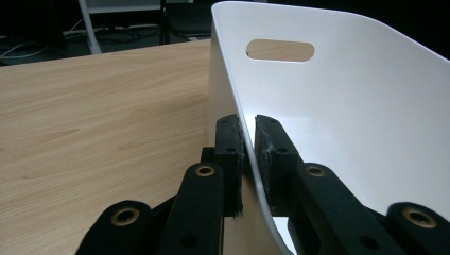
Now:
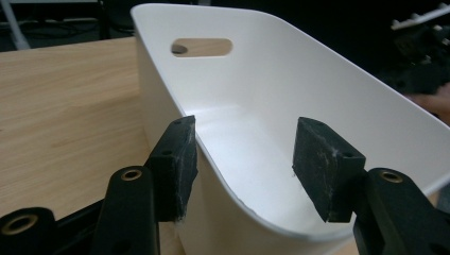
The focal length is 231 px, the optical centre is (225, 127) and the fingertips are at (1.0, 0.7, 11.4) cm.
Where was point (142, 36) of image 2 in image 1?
[218, 36]
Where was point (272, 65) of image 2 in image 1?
[355, 73]
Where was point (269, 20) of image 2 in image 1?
[362, 23]
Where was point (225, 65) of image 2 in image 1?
[302, 72]
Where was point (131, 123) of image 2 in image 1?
[193, 129]
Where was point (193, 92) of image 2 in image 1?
[261, 99]
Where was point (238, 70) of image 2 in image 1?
[313, 78]
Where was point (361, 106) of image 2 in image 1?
out of view
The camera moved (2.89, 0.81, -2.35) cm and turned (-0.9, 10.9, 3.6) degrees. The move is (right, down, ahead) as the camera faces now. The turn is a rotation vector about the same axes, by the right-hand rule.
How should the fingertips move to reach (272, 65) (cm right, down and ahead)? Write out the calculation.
Match in image 1: (355, 73)
Lens distortion: small
Corrected for the turn = (355, 73) rotated by (0.9, -10.9, -3.6) degrees = (299, 68)
Disparity in x = 299 − 272 = 27 px
Pixels from centre = 299 − 225 = 74 px
Depth = (focal length × move right − pixels from centre × move ahead) / disparity = (231 × 2.89 − 74 × (-2.35)) / 27 = (667.59 − (-173.9)) / 27 = 841.49 / 27 = 31.2 cm
Right of the camera = (x − centre x) × depth / focal length = (272 − 225) × 31.2 / 231 = 6.3 cm
Down from the camera = (y − centre y) × depth / focal length = (65 − 127) × 31.2 / 231 = -8.4 cm
From the fingertips = (right, down, depth) − fingertips = (6.3, -8.4, 31.2) − (1.0, 0.7, 11.4) = (5.3, -9.1, 19.8) cm
Between the fingers? no
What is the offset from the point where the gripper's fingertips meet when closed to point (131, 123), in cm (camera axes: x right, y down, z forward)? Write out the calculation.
Match in image 1: (193, 129)
Lens distortion: small, but the shift is too small to rely on once the turn is undone
Estimated depth ≈ 31.2 cm
Right of the camera = (x − centre x) × depth / focal length = (131 − 225) × 31.2 / 231 = -12.7 cm
Down from the camera = (y − centre y) × depth / focal length = (123 − 127) × 31.2 / 231 = -0.5 cm
From the fingertips = (right, down, depth) − fingertips = (-12.7, -0.5, 31.2) − (1.0, 0.7, 11.4) = (-13.7, -1.2, 19.8) cm
Between the fingers? no
